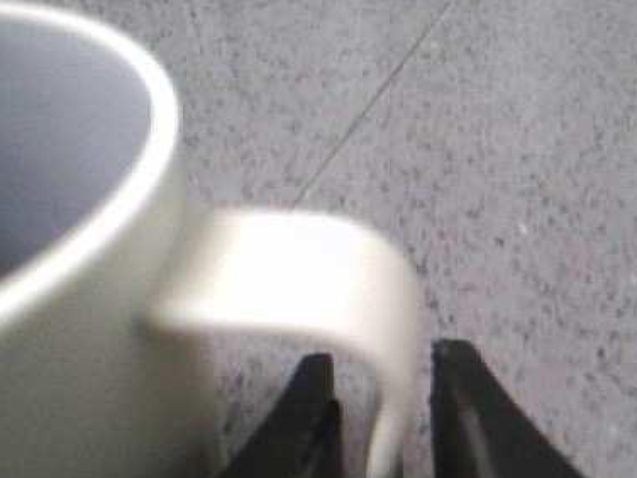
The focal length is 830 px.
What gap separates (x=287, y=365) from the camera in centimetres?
18.8

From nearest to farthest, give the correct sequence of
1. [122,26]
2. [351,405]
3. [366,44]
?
[351,405] < [366,44] < [122,26]

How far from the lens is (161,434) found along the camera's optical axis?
89mm

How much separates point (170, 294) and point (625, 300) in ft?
0.48

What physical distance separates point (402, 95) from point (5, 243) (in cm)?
17.7

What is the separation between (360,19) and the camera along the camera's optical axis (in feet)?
1.09

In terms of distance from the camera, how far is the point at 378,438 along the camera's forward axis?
3.62 inches

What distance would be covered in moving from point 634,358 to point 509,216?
2.21 inches

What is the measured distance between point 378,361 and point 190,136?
19.8 centimetres

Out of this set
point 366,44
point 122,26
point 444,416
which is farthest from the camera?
point 122,26

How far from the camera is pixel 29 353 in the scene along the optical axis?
0.222ft

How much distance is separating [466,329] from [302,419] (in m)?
0.10

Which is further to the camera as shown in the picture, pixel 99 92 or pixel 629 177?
pixel 629 177

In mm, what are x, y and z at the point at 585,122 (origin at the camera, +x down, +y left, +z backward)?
(-37, -85, -260)

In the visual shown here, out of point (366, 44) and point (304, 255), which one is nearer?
point (304, 255)

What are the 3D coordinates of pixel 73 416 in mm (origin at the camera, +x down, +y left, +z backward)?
(15, 21, -75)

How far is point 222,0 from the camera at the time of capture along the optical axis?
354 mm

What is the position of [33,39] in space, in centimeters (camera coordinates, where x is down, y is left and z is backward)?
(-2.5, 3.6, -10.7)

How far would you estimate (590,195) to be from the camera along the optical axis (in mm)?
230

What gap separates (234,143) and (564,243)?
4.23 inches

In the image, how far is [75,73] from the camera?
10.5 cm

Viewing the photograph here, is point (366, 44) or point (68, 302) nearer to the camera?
point (68, 302)

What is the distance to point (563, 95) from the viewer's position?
0.899 ft
